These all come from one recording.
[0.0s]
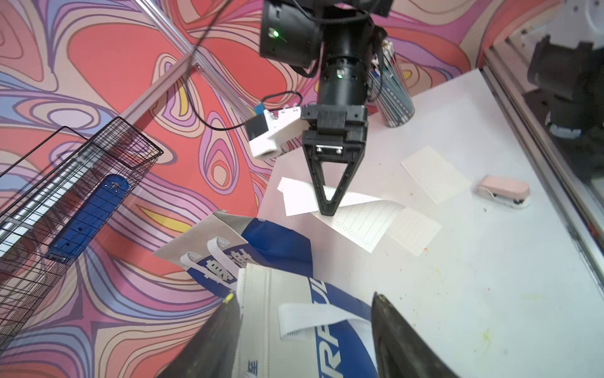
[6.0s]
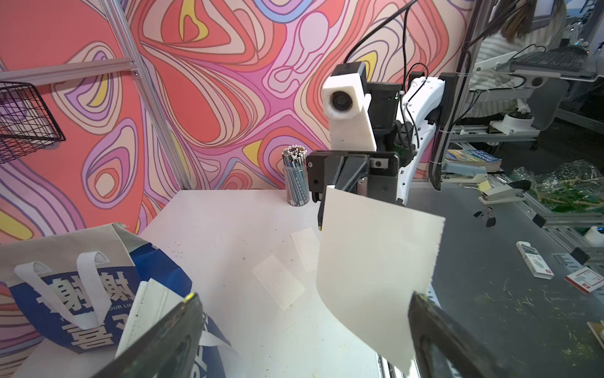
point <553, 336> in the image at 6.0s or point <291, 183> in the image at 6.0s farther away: point <291, 183> in the image at 6.0s
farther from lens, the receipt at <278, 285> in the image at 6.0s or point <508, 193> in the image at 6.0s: point <508, 193> in the image at 6.0s
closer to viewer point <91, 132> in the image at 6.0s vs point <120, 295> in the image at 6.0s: point <120, 295> in the image at 6.0s
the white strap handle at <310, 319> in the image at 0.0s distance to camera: 220 millimeters
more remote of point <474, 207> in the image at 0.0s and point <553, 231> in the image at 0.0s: point <474, 207> in the image at 0.0s
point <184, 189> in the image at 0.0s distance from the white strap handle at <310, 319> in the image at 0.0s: 543 millimeters
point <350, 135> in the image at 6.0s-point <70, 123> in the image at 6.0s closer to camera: point <350, 135> in the image at 6.0s
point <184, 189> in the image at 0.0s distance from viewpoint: 616 millimeters
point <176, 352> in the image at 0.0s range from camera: 511 millimeters
